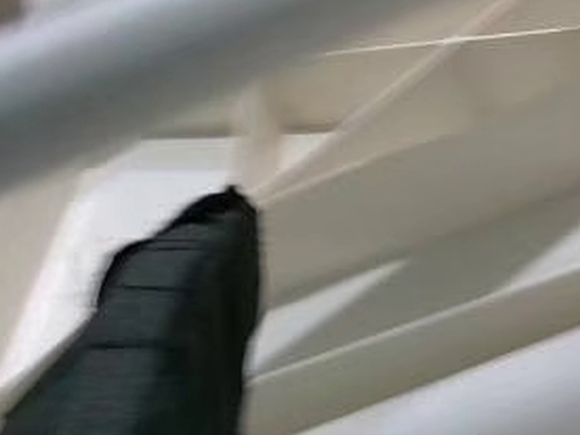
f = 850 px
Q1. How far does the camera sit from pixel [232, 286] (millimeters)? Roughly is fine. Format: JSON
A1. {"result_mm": 92}

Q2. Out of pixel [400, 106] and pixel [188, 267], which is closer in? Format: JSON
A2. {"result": "pixel [188, 267]"}

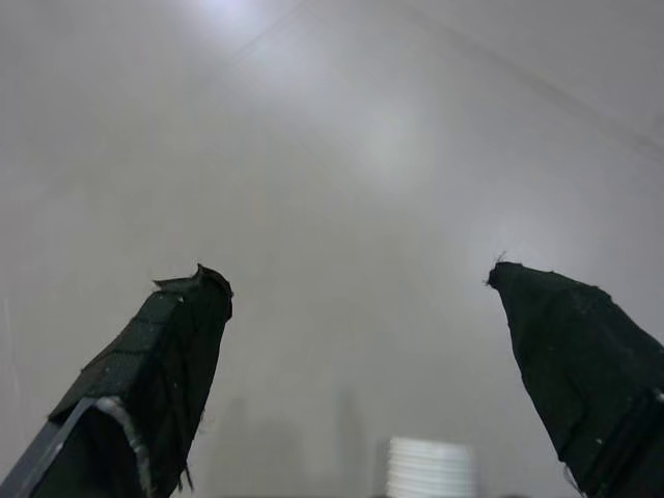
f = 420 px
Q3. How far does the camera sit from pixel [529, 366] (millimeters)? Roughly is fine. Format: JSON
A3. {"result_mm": 87}

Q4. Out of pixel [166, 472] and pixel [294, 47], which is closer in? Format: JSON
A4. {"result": "pixel [166, 472]"}

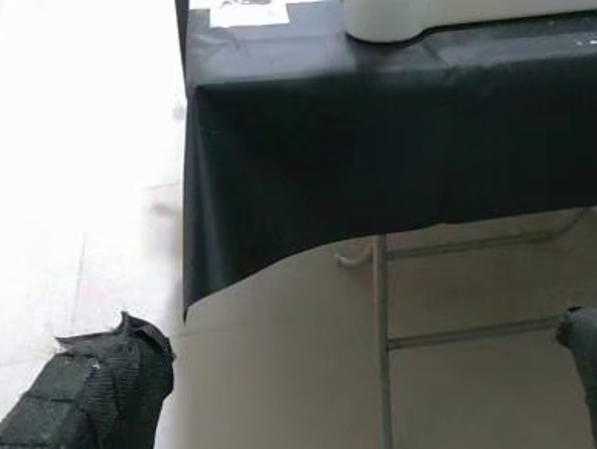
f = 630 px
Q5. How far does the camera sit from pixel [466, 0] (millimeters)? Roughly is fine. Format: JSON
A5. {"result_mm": 413}

